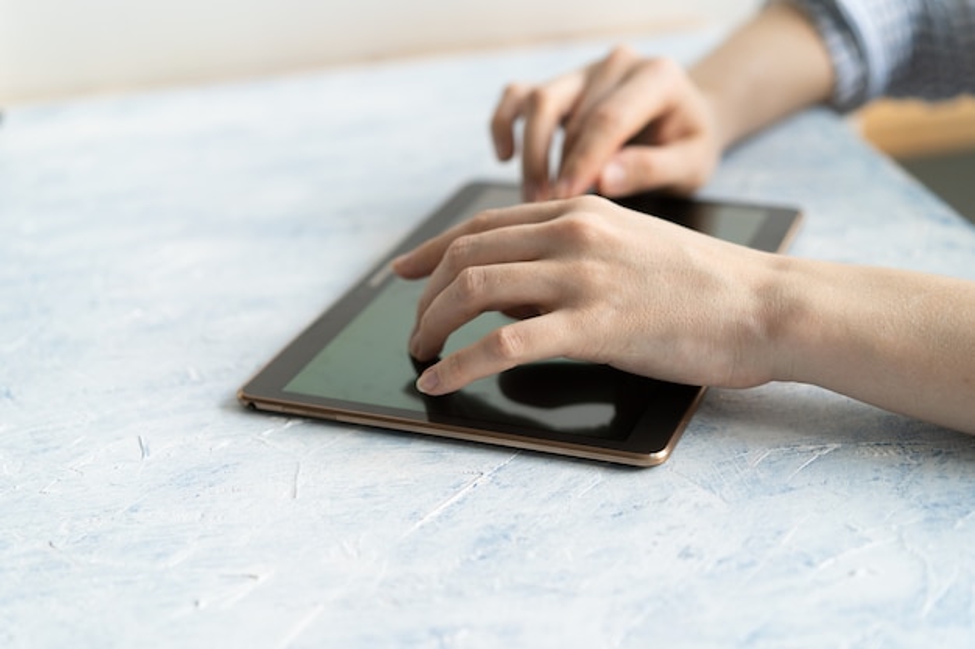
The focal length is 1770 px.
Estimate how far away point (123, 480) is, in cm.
78.1
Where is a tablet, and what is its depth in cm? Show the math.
Location: (514, 397)
Edge pixels: (239, 392), (785, 243)
Apparent size = sqrt((785 - 239)**2 + (392 - 243)**2) = 566 px
True size ~ 26.0 cm
Depth = focal length * true size / apparent size = 1770 * 26.0 / 566 = 81.3 cm
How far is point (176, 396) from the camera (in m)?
0.84
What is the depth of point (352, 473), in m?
0.77
